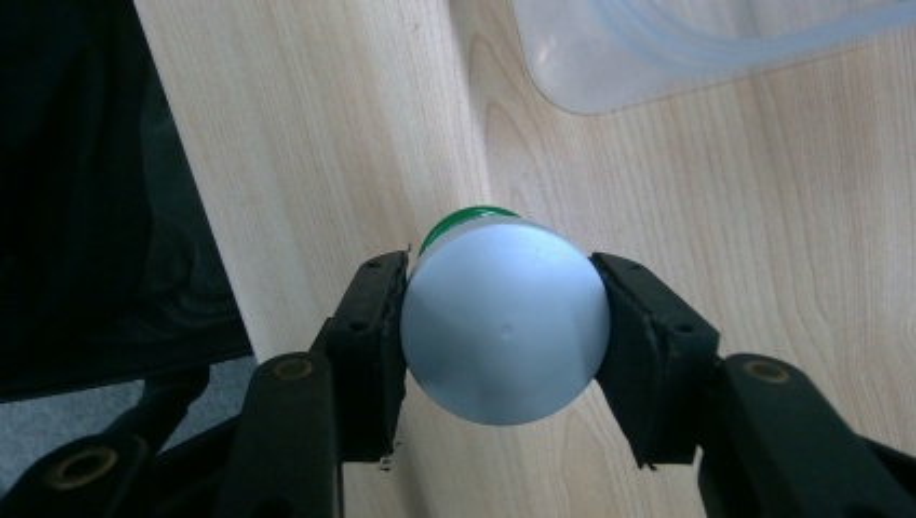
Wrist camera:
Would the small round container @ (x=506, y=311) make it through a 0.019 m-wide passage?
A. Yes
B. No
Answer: B
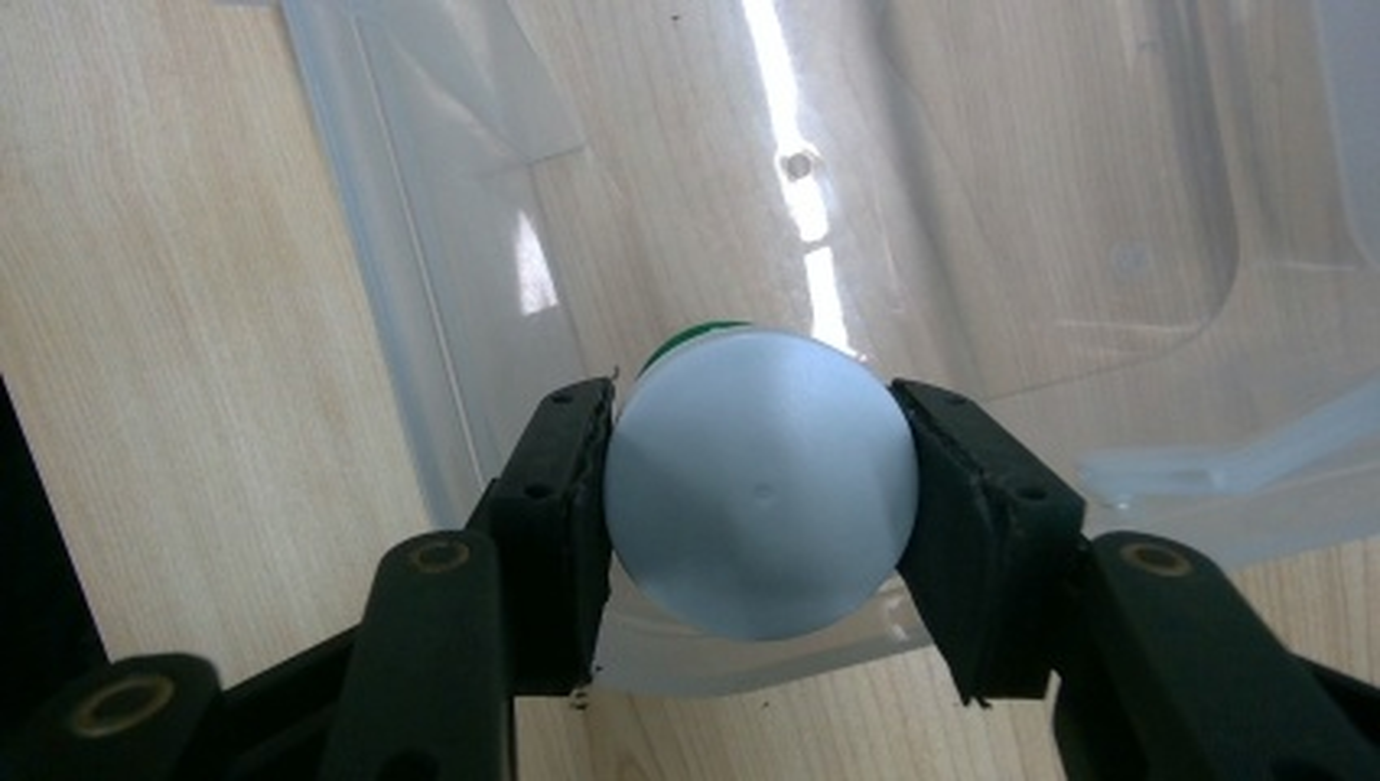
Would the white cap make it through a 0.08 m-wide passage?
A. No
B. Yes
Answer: B
